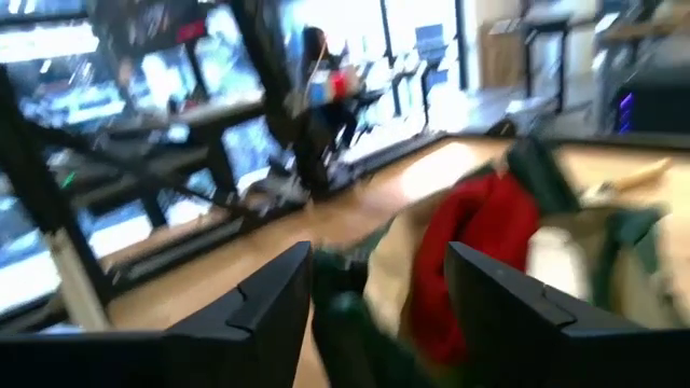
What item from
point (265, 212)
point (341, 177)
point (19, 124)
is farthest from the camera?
point (341, 177)

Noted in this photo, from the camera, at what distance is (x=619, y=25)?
8.529ft

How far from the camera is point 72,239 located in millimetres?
408

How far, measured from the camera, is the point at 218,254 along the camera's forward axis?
0.505 meters

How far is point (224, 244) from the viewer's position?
20.84 inches

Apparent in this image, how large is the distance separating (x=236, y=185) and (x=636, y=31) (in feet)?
9.926

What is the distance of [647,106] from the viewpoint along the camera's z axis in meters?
2.369

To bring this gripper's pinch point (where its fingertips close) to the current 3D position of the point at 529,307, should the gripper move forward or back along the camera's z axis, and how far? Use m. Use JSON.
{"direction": "back", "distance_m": 0.044}

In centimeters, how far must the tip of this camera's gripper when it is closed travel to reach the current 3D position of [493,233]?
11.5

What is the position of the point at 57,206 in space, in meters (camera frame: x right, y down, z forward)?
(-0.335, 0.015, 0.394)

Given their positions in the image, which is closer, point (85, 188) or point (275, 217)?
point (275, 217)

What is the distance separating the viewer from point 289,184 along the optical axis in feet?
2.162

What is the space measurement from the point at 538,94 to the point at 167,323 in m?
4.202

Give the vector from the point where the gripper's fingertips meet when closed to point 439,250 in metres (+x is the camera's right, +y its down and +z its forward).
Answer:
(0.037, 0.013, 0.082)

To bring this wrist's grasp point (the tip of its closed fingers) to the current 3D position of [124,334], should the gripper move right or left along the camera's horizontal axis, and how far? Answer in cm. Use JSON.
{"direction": "left", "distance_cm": 3.4}

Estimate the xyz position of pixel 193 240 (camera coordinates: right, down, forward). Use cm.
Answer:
(-23.8, 7.1, 52.4)

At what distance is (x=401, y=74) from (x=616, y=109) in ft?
5.249

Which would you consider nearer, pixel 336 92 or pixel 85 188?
pixel 85 188

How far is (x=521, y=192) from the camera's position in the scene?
0.224m

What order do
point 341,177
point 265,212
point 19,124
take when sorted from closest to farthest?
point 19,124
point 265,212
point 341,177

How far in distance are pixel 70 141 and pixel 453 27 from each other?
17.030 ft

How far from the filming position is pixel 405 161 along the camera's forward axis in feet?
2.447

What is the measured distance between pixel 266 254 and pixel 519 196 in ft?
1.161

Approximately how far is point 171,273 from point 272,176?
11.61 inches

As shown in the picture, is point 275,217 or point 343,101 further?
point 343,101

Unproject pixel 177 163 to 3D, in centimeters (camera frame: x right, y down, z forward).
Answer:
(-43.1, -7.5, 86.1)

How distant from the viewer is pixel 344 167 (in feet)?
2.299
